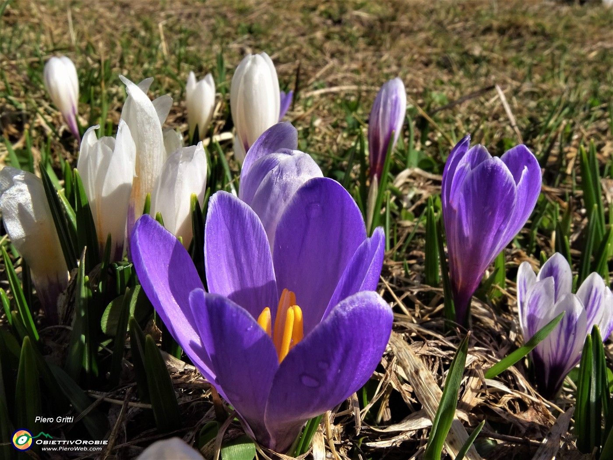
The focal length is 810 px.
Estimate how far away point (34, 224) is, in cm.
18.0
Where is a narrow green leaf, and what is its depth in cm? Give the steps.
Position in the image: (85, 225)
Edge pixels: (75, 168), (91, 269)
Span in the image = √((91 − 75)² + (269 − 168)²) = 102 px
Real span ≈ 2.3 cm
Depth = focal length × real span ÷ span in the image = 810 × 2.3 ÷ 102 = 18.3 cm
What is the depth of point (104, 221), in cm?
18.4
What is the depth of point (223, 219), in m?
0.153
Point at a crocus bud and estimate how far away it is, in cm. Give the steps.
Position in the image: (144, 140)
Edge pixels: (128, 234), (146, 79)
Span in the image = √((146 − 128)² + (234 − 79)²) = 156 px
Real span ≈ 3.5 cm
Depth = focal length × real span ÷ span in the image = 810 × 3.5 ÷ 156 = 18.2 cm
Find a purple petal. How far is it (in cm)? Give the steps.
Position in the image: (170, 285)
Edge pixels: (142, 216), (209, 381)
Span in the image = √((209 − 142)² + (381 − 216)²) = 178 px
Real span ≈ 3.2 cm
Depth = focal length × real span ÷ span in the image = 810 × 3.2 ÷ 178 = 14.6 cm
